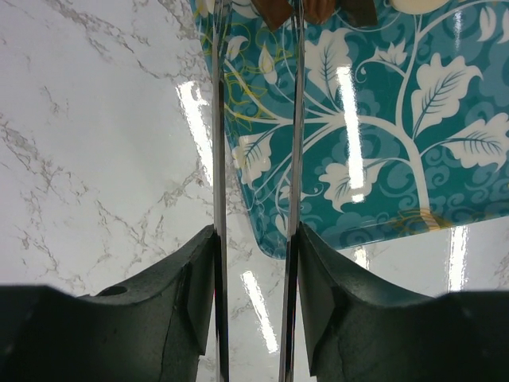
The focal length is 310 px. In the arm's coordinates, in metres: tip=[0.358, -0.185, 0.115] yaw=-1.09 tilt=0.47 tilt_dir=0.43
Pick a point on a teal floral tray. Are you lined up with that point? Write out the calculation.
Teal floral tray: at (407, 141)
Going straight down, the gripper lands at: (253, 164)
Gap right in the image ~ 0.118 m
Gap up in the image ~ 0.016 m
Image right, in the arm's axes = (cos(yaw), sin(yaw)) = (cos(-1.09), sin(-1.09)) = (0.462, -0.887)
Image up, in the arm's axes = (-sin(yaw), cos(yaw)) = (0.887, 0.462)
Move = gap right * image right + gap up * image up = 0.118 * (0.462, -0.887) + 0.016 * (0.887, 0.462) = (0.069, -0.097) m
Target = tip + move = (0.358, -0.185) + (0.069, -0.097) = (0.427, -0.282) m
Distance to move = sqrt(0.069**2 + (-0.097)**2) = 0.119 m
Lined up (within 0.02 m)? 0.119 >= 0.02, so no
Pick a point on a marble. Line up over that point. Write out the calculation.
Marble: at (106, 154)
Going straight down, the gripper lands at: (253, 164)
Gap right in the image ~ -0.113 m
Gap up in the image ~ 0.009 m
Image right, in the arm's axes = (cos(yaw), sin(yaw)) = (cos(-1.09), sin(-1.09)) = (0.462, -0.887)
Image up, in the arm's axes = (-sin(yaw), cos(yaw)) = (0.887, 0.462)
Move = gap right * image right + gap up * image up = -0.113 * (0.462, -0.887) + 0.009 * (0.887, 0.462) = (-0.044, 0.104) m
Target = tip + move = (0.358, -0.185) + (-0.044, 0.104) = (0.314, -0.081) m
Distance to move = sqrt((-0.044)**2 + 0.104**2) = 0.113 m
Lined up before moving (within 0.02 m)? 0.113 >= 0.02, so no
